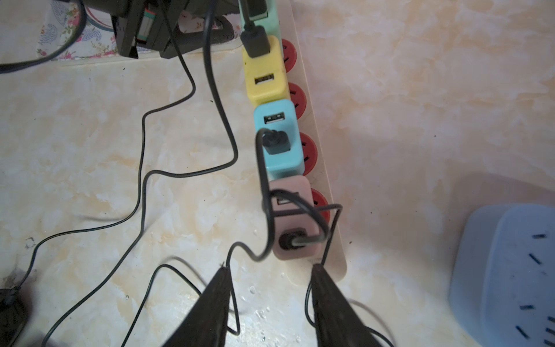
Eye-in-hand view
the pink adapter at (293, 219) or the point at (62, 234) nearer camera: the pink adapter at (293, 219)
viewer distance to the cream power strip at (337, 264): 6 in
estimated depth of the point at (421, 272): 6 in
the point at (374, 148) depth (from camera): 7 in
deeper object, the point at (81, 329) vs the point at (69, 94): the point at (69, 94)
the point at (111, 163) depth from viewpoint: 9 in
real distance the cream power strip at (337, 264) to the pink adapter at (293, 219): 3 in
